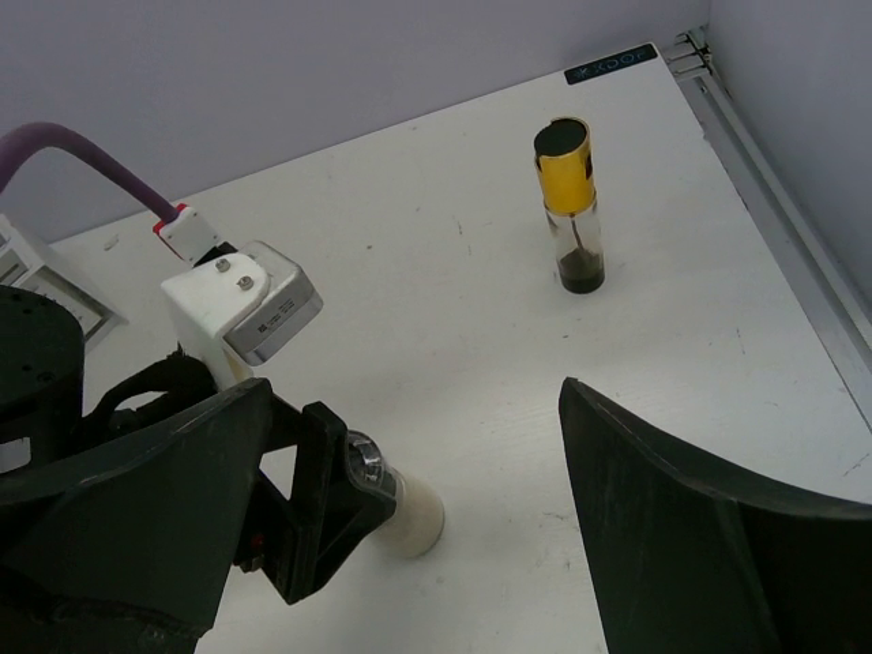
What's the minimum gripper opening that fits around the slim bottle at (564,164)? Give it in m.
0.040
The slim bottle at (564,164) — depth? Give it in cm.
38.1
